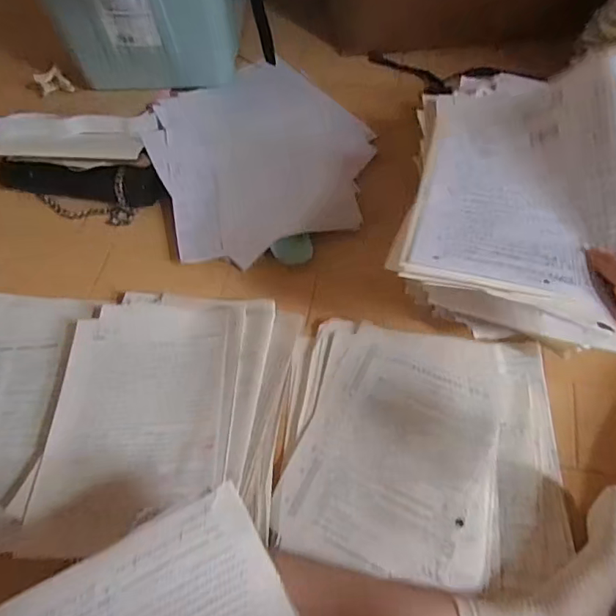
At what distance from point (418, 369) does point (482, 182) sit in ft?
0.715

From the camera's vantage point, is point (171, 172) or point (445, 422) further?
point (171, 172)

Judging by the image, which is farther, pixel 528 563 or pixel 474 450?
pixel 474 450

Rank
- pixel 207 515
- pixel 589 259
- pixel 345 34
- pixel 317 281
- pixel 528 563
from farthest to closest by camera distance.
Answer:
pixel 345 34
pixel 317 281
pixel 528 563
pixel 589 259
pixel 207 515

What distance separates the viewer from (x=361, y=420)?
1.865 feet

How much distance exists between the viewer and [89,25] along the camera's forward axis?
0.755 meters

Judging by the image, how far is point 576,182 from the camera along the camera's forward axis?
473mm

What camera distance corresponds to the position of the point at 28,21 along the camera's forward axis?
106.5cm

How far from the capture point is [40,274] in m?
0.703

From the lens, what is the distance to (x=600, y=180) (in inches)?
17.99

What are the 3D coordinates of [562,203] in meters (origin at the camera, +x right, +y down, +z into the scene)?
(0.240, -0.099, 0.475)

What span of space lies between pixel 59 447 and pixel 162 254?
0.283 meters

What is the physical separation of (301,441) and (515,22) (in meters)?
0.715

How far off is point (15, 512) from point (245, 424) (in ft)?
0.858

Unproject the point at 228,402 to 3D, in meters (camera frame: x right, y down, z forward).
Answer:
(-0.089, 0.106, 0.560)

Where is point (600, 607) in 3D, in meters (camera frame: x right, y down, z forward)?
(0.244, 0.251, 0.420)

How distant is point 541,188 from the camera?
0.491 meters

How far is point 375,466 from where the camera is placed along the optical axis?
0.545 m

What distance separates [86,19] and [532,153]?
0.663 m

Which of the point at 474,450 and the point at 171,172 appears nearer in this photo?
the point at 474,450

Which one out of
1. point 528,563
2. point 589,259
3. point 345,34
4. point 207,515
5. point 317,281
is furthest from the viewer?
point 345,34

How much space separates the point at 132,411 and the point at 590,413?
1.700 ft

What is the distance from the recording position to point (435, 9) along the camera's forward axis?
816mm
